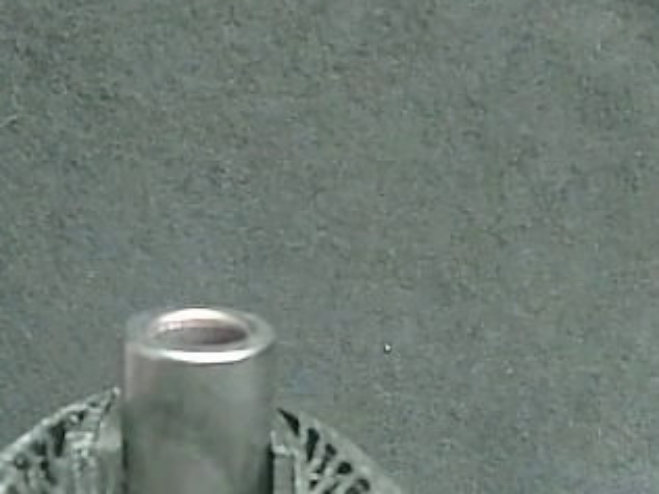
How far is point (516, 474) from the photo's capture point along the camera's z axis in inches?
9.93

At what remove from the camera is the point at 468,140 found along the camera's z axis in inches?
10.10

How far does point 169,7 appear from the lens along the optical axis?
0.836 feet

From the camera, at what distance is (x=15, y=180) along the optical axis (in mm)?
250

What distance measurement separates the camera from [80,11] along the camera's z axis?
25.4 cm

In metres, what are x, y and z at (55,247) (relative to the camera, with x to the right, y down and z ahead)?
(-0.074, 0.000, 0.250)

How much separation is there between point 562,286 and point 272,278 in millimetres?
75

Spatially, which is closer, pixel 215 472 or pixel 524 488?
pixel 215 472

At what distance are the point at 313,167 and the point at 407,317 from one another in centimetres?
4.7

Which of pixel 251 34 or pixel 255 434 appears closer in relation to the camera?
pixel 255 434

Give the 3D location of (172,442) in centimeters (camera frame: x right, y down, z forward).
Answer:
(-2.0, 2.5, 11.7)

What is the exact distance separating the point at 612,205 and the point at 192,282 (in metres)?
0.111

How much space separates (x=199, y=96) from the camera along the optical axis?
25.4cm

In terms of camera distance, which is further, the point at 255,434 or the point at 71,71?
the point at 71,71

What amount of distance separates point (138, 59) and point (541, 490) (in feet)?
0.510

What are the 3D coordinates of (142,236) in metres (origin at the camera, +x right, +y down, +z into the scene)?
(-0.050, -0.003, 0.251)

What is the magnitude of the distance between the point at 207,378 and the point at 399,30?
16.3 centimetres

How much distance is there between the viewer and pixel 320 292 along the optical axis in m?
0.253

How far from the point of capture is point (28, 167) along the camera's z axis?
25.1 cm

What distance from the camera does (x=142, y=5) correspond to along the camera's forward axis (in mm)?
255

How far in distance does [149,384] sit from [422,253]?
0.482 feet
